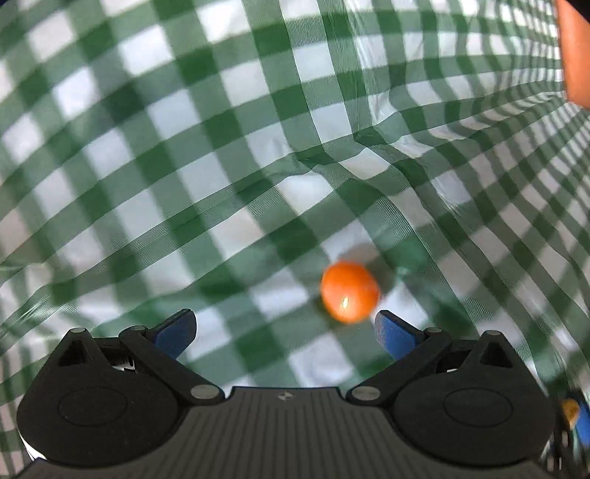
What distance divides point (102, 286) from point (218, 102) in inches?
6.49

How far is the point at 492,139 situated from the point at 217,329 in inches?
13.06

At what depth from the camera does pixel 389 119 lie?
23.4 centimetres

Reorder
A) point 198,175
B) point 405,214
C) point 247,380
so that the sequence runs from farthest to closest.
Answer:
point 198,175 → point 405,214 → point 247,380

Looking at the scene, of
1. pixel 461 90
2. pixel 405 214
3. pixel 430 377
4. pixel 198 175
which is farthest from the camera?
pixel 461 90

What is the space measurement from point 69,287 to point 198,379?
7.36 inches

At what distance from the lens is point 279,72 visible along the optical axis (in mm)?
182

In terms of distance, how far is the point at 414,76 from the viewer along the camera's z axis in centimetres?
21.6

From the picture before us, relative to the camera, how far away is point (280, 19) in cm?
15.3

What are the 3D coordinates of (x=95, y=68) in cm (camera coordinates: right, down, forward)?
(-13.3, -12.3, 12.5)

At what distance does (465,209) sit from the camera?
0.624ft

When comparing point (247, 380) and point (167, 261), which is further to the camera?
point (167, 261)

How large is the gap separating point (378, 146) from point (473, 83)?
0.583 ft

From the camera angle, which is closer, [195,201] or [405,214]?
[405,214]

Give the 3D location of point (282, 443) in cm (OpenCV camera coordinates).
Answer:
(-0.1, 3.9, 4.4)

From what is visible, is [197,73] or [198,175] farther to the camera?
[198,175]

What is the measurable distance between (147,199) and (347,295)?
165 mm

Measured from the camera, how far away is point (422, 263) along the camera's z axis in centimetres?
17.0

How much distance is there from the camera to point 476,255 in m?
0.170

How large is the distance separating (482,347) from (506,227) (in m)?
0.179

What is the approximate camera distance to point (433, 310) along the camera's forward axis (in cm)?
16.2

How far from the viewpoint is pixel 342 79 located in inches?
7.88

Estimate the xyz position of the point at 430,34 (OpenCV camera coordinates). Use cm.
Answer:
(14.7, -21.8, 18.9)
